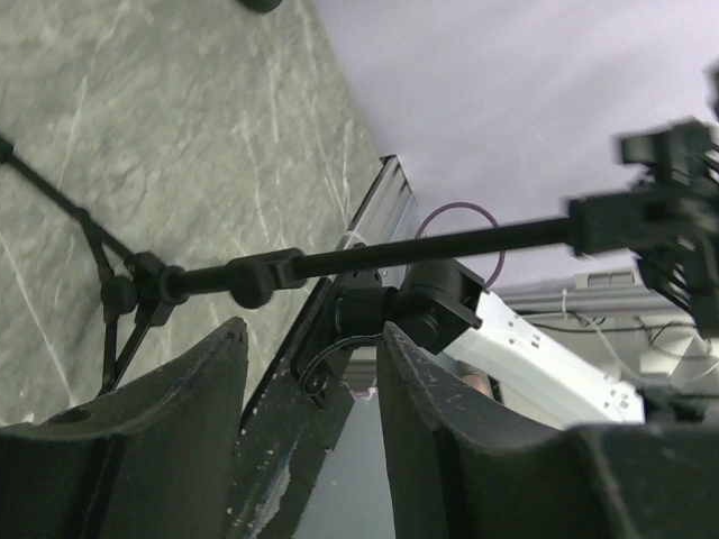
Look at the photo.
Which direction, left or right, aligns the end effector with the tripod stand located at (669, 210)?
Right!

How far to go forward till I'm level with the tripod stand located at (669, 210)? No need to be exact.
Close to 3 centimeters.

